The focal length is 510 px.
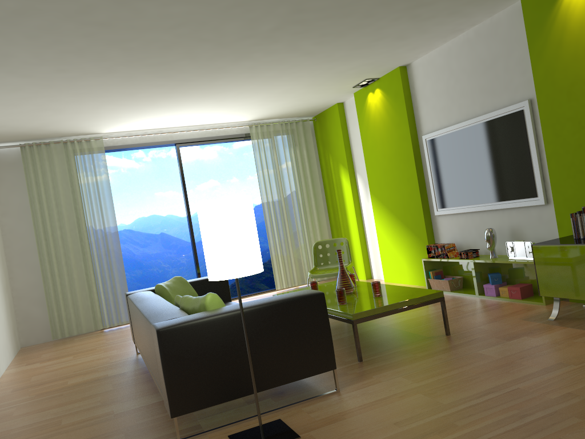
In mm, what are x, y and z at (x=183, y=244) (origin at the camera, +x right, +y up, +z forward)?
(-2915, -677, 13500)

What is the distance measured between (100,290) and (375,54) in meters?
4.60

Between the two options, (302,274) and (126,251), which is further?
(126,251)

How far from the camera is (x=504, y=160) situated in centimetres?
480

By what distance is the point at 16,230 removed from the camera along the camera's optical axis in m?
6.58

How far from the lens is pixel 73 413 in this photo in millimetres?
3511

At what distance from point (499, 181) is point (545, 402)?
9.31 ft

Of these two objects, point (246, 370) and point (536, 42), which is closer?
point (246, 370)

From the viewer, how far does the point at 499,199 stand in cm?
494

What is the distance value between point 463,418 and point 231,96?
464 cm

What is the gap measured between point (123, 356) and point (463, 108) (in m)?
4.27

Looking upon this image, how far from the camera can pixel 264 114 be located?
7.40 metres

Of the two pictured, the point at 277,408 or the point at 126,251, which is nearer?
the point at 277,408

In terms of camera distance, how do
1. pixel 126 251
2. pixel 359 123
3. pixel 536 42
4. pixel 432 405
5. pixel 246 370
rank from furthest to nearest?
1. pixel 126 251
2. pixel 359 123
3. pixel 536 42
4. pixel 246 370
5. pixel 432 405

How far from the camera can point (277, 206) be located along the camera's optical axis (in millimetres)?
7806

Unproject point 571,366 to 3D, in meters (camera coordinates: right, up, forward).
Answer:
(1.59, -0.84, 2.89)

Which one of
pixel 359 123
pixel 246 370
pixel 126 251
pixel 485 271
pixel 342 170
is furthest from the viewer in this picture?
pixel 126 251

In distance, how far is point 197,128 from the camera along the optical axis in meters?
7.55

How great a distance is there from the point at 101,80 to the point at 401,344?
3.55m

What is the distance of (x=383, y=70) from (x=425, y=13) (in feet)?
5.48

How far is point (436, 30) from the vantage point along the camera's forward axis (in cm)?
485

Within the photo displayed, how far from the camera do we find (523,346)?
337 cm

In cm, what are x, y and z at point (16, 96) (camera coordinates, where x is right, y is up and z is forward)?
(-260, 115, 477)
